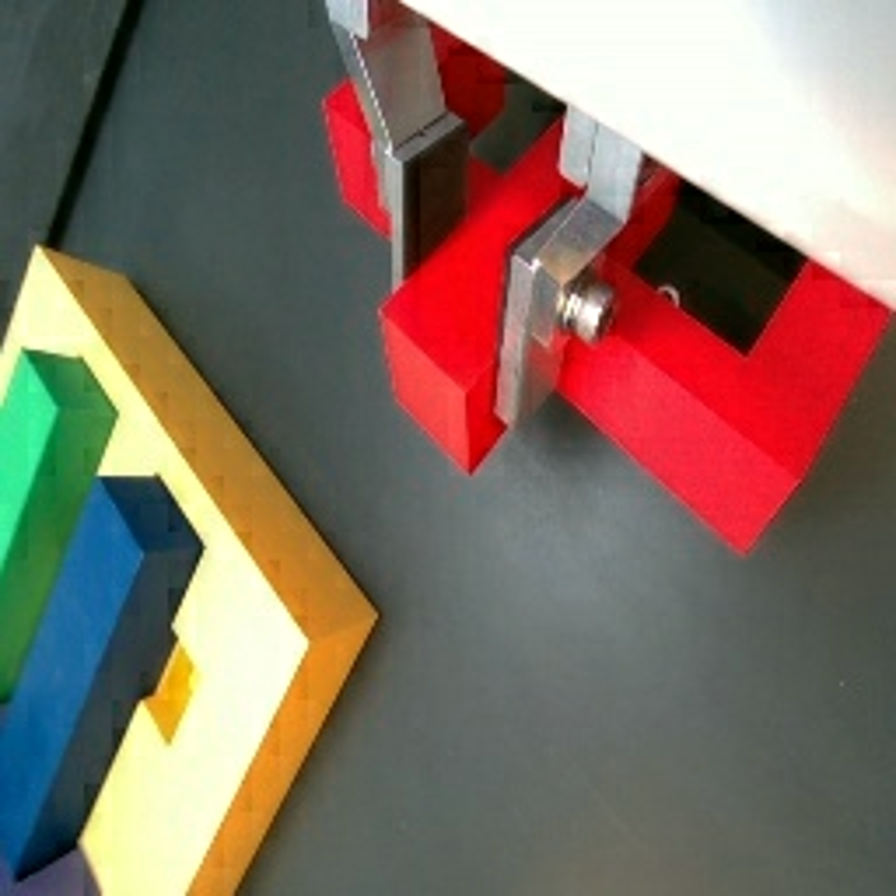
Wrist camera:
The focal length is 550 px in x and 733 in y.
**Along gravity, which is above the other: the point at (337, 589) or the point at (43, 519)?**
the point at (43, 519)

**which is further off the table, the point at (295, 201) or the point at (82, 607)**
the point at (82, 607)

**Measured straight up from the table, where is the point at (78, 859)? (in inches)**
2.2 in

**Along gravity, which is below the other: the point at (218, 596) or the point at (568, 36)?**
the point at (218, 596)

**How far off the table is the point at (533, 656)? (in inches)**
0.0 in

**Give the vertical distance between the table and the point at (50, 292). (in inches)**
2.1 in

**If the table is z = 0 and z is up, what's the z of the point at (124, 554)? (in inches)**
3.2 in

